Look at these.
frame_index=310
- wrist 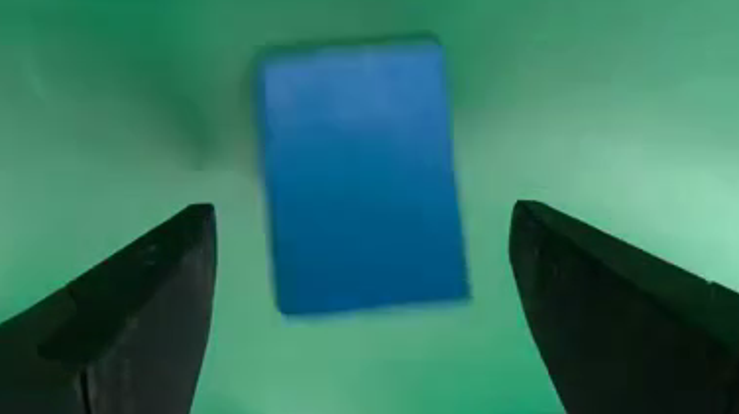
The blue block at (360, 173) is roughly three centimetres across.
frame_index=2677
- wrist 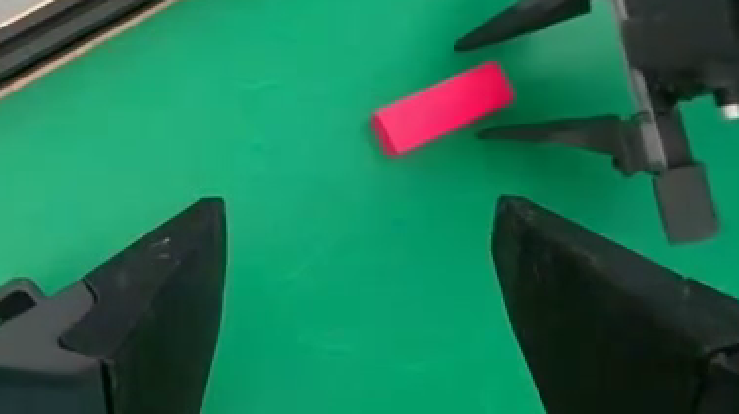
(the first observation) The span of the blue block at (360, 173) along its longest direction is four centimetres.
